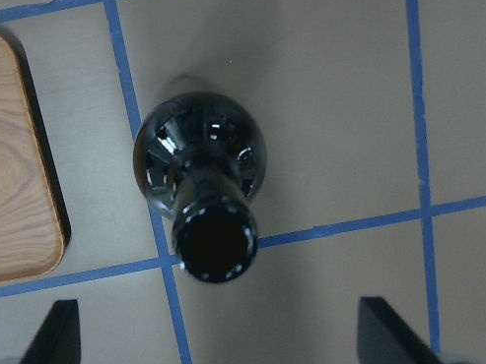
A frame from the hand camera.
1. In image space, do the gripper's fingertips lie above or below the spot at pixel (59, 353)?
above
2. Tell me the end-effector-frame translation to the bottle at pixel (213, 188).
3 millimeters to the right, 33 millimeters up and 51 millimeters forward
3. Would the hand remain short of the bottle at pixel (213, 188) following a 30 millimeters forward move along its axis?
yes
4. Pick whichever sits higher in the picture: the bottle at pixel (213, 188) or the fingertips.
the bottle at pixel (213, 188)
